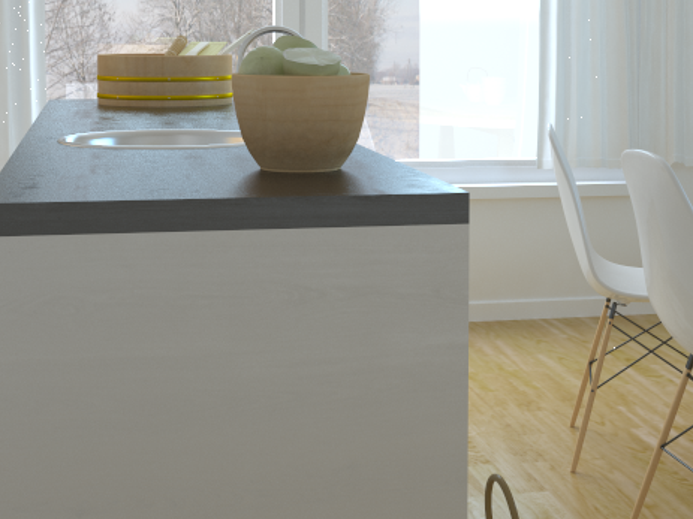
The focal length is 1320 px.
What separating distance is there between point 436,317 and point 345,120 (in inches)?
13.7

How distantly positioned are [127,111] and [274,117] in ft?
5.06

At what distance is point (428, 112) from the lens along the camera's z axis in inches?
207

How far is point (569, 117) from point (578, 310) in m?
0.79

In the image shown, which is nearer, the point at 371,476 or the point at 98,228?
the point at 98,228

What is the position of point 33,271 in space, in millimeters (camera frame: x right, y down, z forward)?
(-373, 13, 1602)

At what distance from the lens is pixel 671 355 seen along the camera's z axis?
4799 millimetres

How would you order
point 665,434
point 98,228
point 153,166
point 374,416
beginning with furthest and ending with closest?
1. point 665,434
2. point 153,166
3. point 374,416
4. point 98,228

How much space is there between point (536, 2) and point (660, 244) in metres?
2.64

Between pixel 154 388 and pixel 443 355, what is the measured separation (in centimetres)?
36

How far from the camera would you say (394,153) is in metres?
5.27

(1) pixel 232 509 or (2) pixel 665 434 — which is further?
(2) pixel 665 434

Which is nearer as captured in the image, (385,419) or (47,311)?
(47,311)

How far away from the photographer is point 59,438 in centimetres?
164

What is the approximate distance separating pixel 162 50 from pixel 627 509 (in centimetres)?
262

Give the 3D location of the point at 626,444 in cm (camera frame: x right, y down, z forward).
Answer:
(78, 51, 379)

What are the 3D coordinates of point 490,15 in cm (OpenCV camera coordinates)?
(58, -98, 525)

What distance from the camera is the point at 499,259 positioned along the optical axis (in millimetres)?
5328

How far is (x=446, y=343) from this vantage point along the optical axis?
1714 millimetres

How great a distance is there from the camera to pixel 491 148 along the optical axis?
17.5 feet

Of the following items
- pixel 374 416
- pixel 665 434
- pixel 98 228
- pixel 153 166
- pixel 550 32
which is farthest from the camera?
pixel 550 32

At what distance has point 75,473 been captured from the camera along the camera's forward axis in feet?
5.42

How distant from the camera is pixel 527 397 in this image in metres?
4.27
